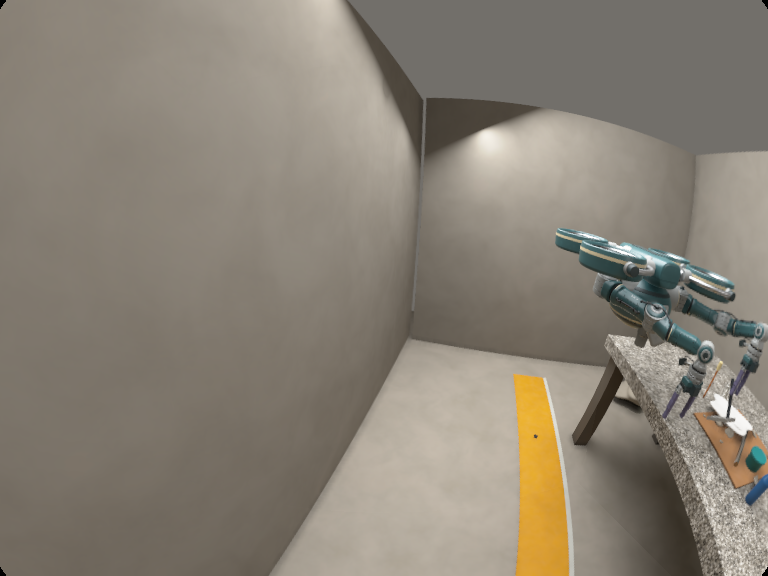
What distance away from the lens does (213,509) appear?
52.4 cm

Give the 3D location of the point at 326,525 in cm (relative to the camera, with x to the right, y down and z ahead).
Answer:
(-28.2, 116.6, 104.6)

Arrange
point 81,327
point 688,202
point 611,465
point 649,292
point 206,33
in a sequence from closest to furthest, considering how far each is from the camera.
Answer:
1. point 81,327
2. point 206,33
3. point 649,292
4. point 611,465
5. point 688,202

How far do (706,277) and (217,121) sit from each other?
1477 millimetres

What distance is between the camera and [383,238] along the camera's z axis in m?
1.652

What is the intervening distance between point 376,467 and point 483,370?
1345mm

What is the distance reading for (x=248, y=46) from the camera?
0.449m

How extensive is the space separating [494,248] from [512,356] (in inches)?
42.61

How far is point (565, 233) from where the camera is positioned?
955 millimetres

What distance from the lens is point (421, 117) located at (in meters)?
2.159

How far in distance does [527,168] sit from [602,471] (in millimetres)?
2329

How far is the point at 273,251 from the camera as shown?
74.0 centimetres

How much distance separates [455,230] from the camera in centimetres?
238.5

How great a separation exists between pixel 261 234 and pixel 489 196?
6.663 ft

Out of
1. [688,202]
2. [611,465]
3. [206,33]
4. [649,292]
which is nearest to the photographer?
[206,33]

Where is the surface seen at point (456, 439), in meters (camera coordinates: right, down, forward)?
(0.469, 0.980, 1.633)

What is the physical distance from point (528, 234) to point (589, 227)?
580mm

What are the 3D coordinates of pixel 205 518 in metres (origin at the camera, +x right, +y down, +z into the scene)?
(-0.485, 0.627, 0.488)

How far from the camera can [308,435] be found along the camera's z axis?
1.056 metres

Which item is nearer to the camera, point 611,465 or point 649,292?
point 649,292

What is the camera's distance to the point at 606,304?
210.5 cm

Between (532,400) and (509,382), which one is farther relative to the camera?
(509,382)

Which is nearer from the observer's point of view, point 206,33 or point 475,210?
point 206,33
